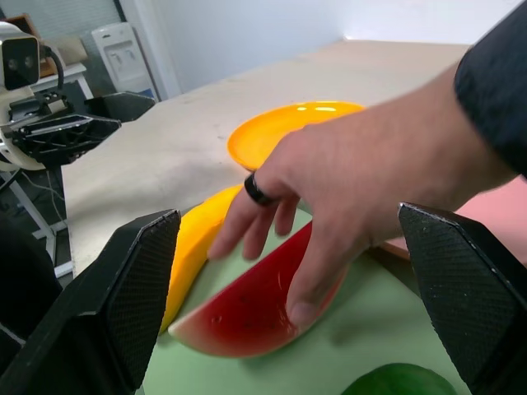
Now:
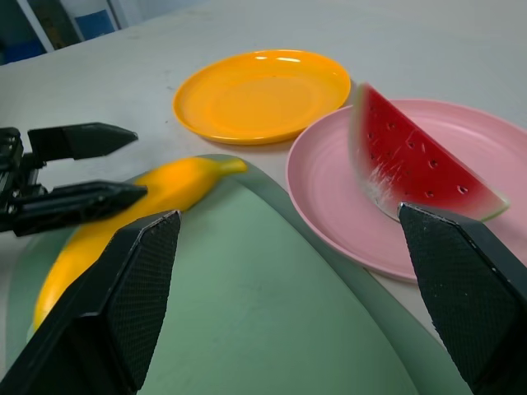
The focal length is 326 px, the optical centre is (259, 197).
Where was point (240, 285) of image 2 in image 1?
hidden
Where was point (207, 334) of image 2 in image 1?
hidden
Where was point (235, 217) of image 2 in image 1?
hidden
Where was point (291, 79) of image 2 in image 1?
[328, 124]
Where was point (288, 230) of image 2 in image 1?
hidden
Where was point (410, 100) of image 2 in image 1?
hidden
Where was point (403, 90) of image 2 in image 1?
hidden
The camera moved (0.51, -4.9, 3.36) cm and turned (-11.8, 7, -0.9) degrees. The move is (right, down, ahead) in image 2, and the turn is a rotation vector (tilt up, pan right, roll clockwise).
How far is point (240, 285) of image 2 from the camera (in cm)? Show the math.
Same point in image 1: hidden, so can't triangulate
Depth ≈ 22.1 cm
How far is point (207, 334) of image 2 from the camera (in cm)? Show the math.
Same point in image 1: hidden, so can't triangulate
Depth ≈ 20.1 cm
